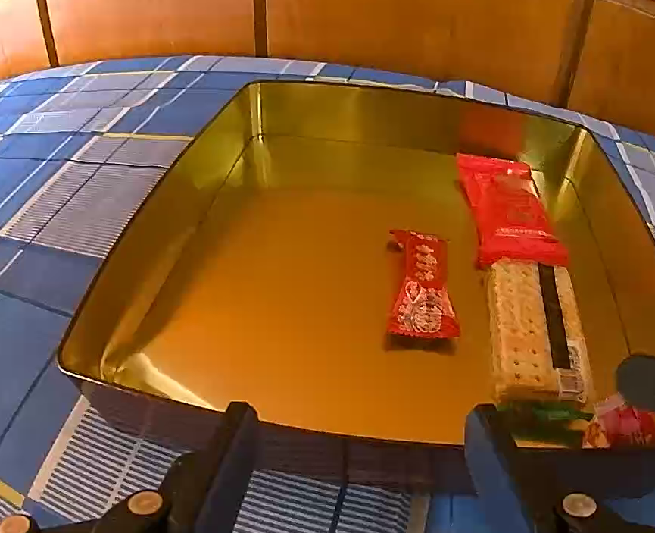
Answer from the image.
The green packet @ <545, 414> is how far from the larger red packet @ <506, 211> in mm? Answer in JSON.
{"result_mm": 146}
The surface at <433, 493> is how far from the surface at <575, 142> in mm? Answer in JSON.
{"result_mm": 289}
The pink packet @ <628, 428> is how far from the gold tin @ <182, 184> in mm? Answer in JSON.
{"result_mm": 267}
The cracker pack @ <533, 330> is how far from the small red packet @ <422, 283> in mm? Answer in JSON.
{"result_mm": 62}
